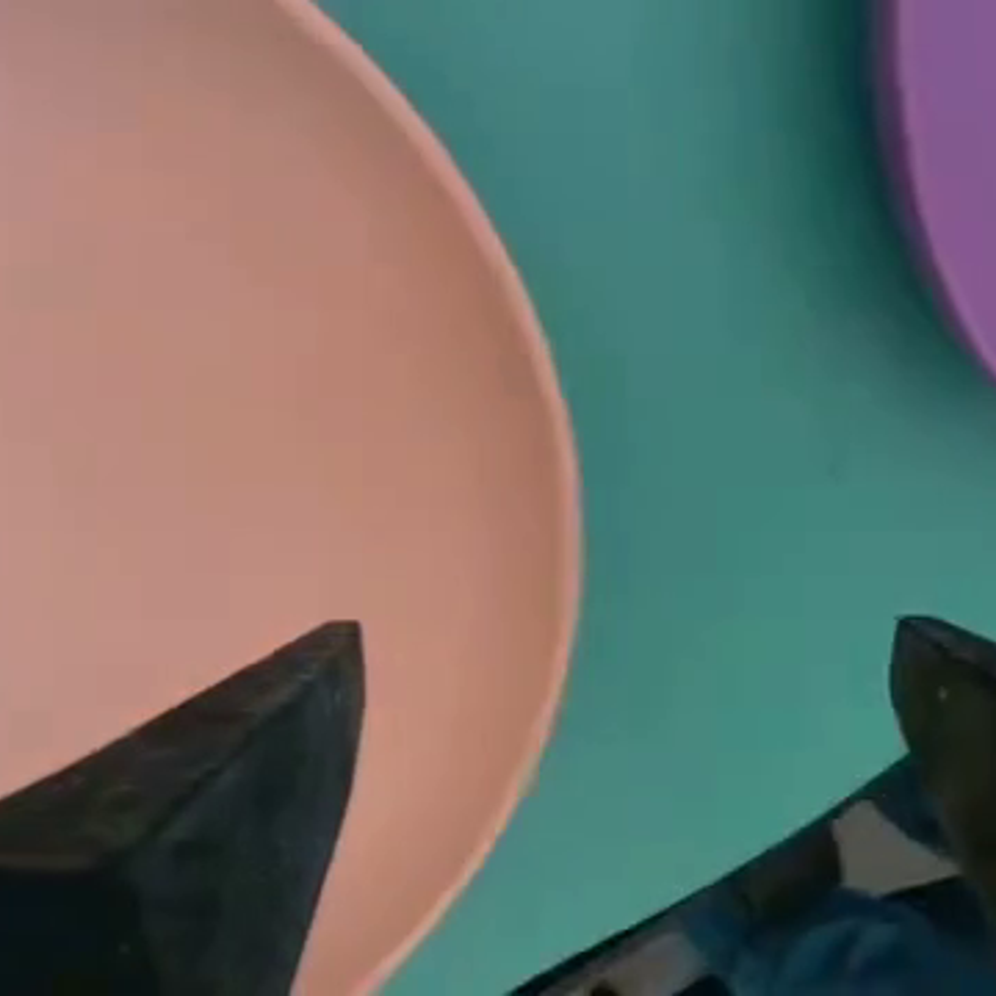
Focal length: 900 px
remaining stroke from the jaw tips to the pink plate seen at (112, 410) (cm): 2.9
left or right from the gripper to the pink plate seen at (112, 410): left
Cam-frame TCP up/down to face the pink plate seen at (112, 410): up
